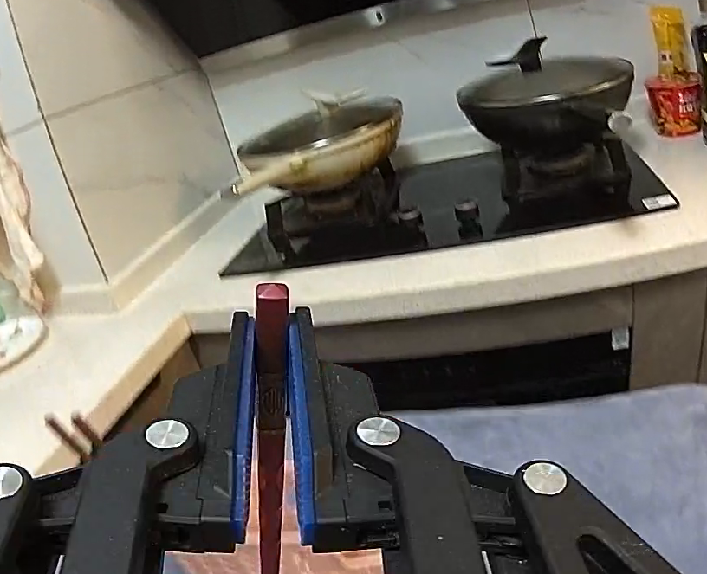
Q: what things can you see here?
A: a gripper, a dark red stick, two lidded pans, a black stove, a countertop, a red tub and a yellow packet.
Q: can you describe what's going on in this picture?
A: a black gripper with blue pads is holding a dark red stick upright in a kitchen. behind it, two lidded pans sit on a black glass stove set into a light countertop. there's a blue-grey cloth-like surface at the lower right and a red tub near the top right corner.
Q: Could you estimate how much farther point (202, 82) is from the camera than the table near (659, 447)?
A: 767 millimetres
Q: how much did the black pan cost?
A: can't tell from the photo
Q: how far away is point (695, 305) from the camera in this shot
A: 657 millimetres
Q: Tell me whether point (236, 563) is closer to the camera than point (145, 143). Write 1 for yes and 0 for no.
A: 1
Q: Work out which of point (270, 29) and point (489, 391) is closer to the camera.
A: point (489, 391)
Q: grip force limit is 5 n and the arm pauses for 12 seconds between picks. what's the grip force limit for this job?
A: 5 n
